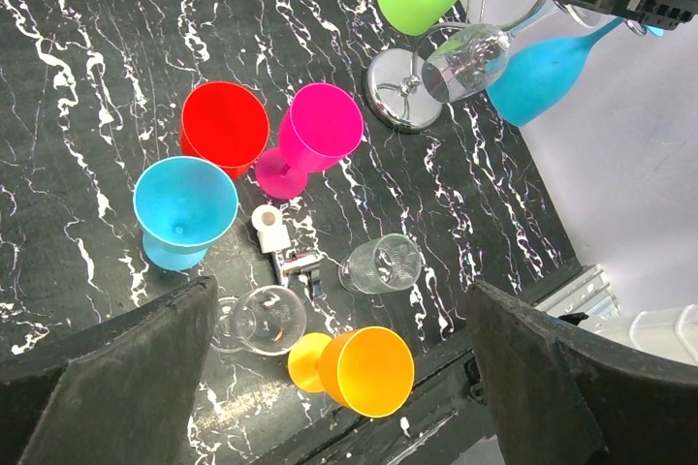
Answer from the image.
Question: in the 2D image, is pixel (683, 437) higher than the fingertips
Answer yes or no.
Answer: no

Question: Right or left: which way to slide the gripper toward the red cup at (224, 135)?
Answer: left

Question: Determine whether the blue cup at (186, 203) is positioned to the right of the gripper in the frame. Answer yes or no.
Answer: no

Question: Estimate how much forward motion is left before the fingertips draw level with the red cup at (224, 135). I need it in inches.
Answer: about 11.3 in

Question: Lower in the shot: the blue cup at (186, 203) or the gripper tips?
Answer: the gripper tips

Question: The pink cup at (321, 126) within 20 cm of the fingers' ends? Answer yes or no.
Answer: no

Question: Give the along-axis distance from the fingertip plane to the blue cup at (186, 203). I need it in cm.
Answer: about 21.8 cm

